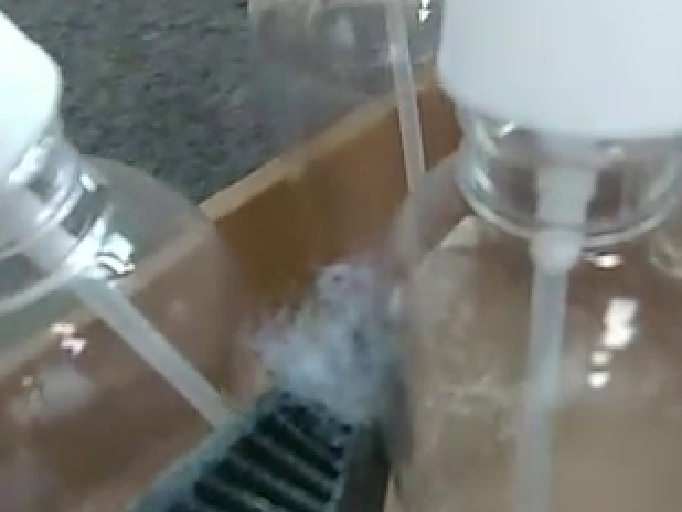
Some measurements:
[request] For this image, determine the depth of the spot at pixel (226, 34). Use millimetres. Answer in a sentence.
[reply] The depth of the spot at pixel (226, 34) is 292 millimetres.
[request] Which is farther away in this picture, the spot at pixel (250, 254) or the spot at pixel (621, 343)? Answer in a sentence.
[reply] Between the spot at pixel (621, 343) and the spot at pixel (250, 254), the one that lies farther from the camera is the spot at pixel (250, 254).
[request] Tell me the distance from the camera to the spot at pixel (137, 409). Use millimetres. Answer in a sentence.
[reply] The camera sees the spot at pixel (137, 409) at a depth of 104 millimetres.
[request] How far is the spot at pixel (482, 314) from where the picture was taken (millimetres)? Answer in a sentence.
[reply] From the look of it, the spot at pixel (482, 314) is 94 millimetres from the camera.
